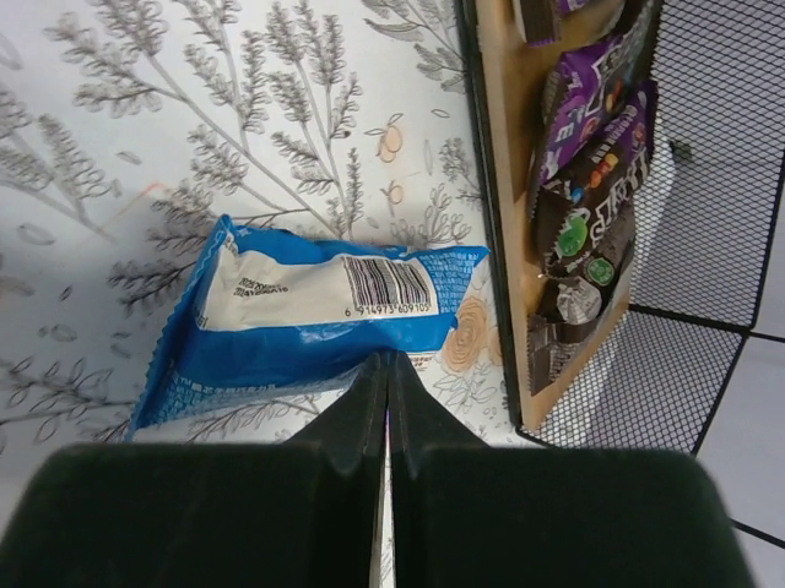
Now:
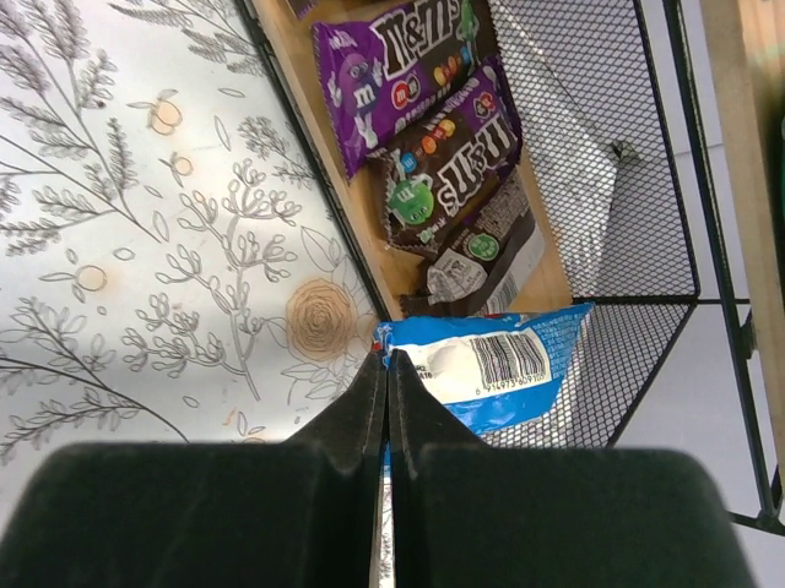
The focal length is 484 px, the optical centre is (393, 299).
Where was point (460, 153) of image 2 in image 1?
[614, 188]
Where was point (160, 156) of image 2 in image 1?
[381, 185]
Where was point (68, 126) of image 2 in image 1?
[319, 159]
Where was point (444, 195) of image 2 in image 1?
[596, 230]
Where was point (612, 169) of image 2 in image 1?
[673, 169]
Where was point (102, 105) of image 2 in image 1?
[347, 135]
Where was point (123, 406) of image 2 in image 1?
hidden
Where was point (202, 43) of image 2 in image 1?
[427, 59]
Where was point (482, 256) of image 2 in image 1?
[600, 281]
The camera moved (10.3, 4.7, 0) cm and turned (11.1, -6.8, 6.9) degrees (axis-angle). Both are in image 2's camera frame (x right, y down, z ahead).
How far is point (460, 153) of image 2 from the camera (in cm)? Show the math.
Same point in image 1: (614, 188)
Lens distortion: small
Corrected for the turn = (614, 188) rotated by (-11.1, 6.8, -6.9) degrees = (669, 250)
Shift in x = 669 - 460 = 209 px
Pixels from centre = 669 - 393 = 276 px
Depth = (focal length * move right - pixels from centre * move ahead) / shift = (484 * 10.3 - 276 * 0) / 209 = (4985.2 - 0) / 209 = 4985.2 / 209 = 23.9 cm
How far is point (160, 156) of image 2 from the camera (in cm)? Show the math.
Same point in image 1: (381, 185)
Lens distortion: small
Corrected for the turn = (381, 185) rotated by (-11.1, 6.8, -6.9) degrees = (430, 279)
Shift in x = 430 - 160 = 270 px
Pixels from centre = 430 - 393 = 37 px
Depth = (focal length * move right - pixels from centre * move ahead) / shift = (484 * 10.3 - 37 * 0) / 270 = (4985.2 - 0) / 270 = 4985.2 / 270 = 18.5 cm
